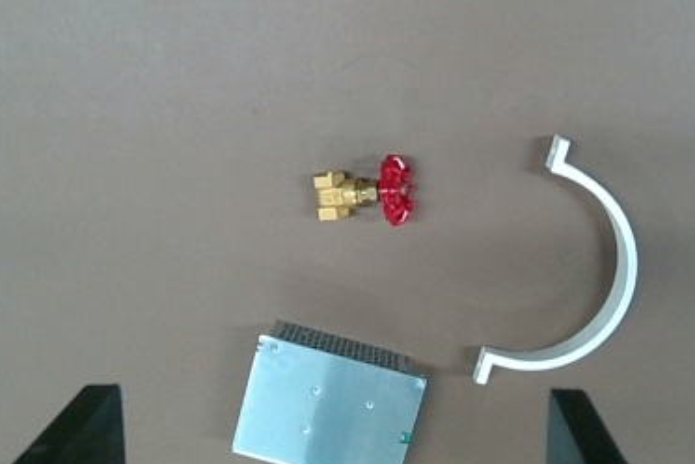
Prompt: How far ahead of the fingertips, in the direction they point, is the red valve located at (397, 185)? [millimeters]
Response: approximately 360mm

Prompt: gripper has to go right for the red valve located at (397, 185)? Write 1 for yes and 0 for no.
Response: 1

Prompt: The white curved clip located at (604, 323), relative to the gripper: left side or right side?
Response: right

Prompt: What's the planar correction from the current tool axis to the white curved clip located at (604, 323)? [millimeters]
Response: right by 180mm, down by 99mm

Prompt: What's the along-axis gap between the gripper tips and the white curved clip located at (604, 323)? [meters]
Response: approximately 0.376m

